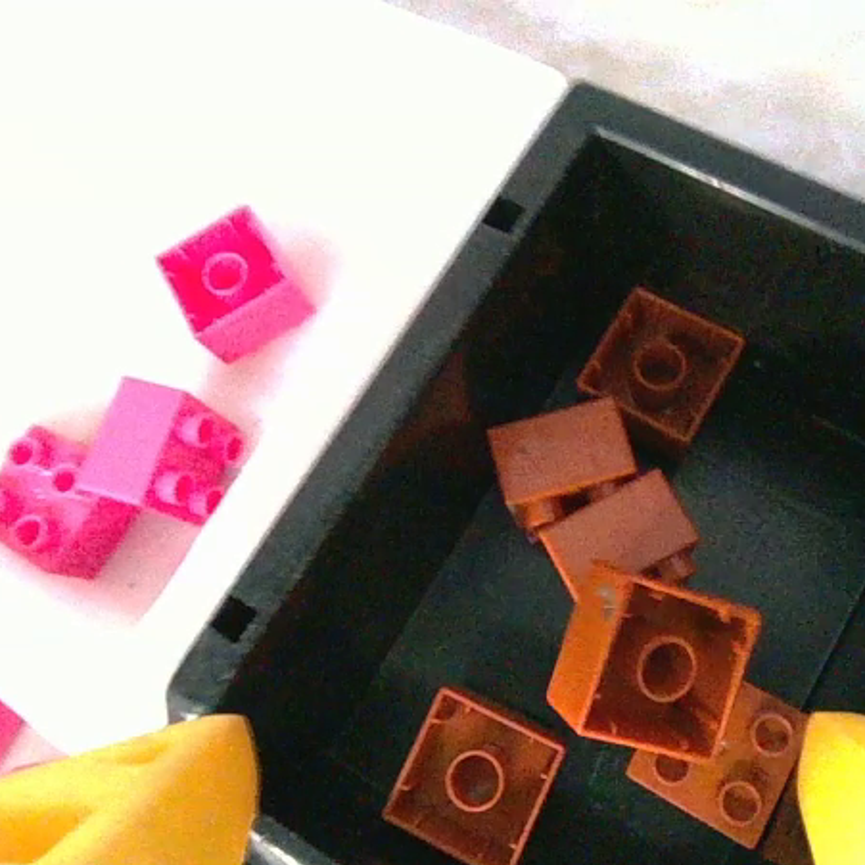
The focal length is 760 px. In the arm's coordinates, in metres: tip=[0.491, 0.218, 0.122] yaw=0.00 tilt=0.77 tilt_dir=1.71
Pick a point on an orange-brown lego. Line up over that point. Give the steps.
Orange-brown lego: at (470, 791)
Going straight down, the gripper lands at: (573, 735)
Gap right in the picture ≈ -0.024 m
Gap up in the picture ≈ -0.012 m
Picture right, in the arm's axes = (cos(yaw), sin(yaw)) = (cos(0.00), sin(0.00)) = (1.000, 0.000)
Picture up, in the arm's axes = (-sin(yaw), cos(yaw)) = (0.000, 1.000)
Move = gap right × picture right + gap up × picture up = -0.024 × (1.000, 0.000) + (-0.012) × (0.000, 1.000) = (-0.024, -0.012) m
Goal = tip + move = (0.491, 0.218) + (-0.024, -0.012) = (0.467, 0.206) m
Length of the move = √((-0.024)² + (-0.012)²) = 0.027 m
Lined up to begin with (within 0.02 m)? 0.027 ≥ 0.02, so no
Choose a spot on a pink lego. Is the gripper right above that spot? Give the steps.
Pink lego: at (236, 292)
Going straight down, the gripper lands at: (573, 735)
Gap right in the picture ≈ -0.092 m
Gap up in the picture ≈ 0.117 m
Picture right, in the arm's axes = (cos(yaw), sin(yaw)) = (cos(0.00), sin(0.00)) = (1.000, 0.000)
Picture up, in the arm's axes = (-sin(yaw), cos(yaw)) = (0.000, 1.000)
Move = gap right × picture right + gap up × picture up = -0.092 × (1.000, 0.000) + 0.117 × (0.000, 1.000) = (-0.092, 0.117) m
Goal = tip + move = (0.491, 0.218) + (-0.092, 0.117) = (0.399, 0.335) m
Length of the move = √((-0.092)² + 0.117²) = 0.149 m
Lined up (within 0.02 m)? 0.149 ≥ 0.02, so no
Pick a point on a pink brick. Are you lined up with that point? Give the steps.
Pink brick: at (35, 509)
Going straight down, the gripper lands at: (573, 735)
Gap right in the picture ≈ -0.146 m
Gap up in the picture ≈ 0.057 m
Picture right, in the arm's axes = (cos(yaw), sin(yaw)) = (cos(0.00), sin(0.00)) = (1.000, 0.000)
Picture up, in the arm's axes = (-sin(yaw), cos(yaw)) = (0.000, 1.000)
Move = gap right × picture right + gap up × picture up = -0.146 × (1.000, 0.000) + 0.057 × (0.000, 1.000) = (-0.146, 0.057) m
Goal = tip + move = (0.491, 0.218) + (-0.146, 0.057) = (0.345, 0.275) m
Length of the move = √((-0.146)² + 0.057²) = 0.157 m
Lined up (within 0.02 m)? 0.157 ≥ 0.02, so no
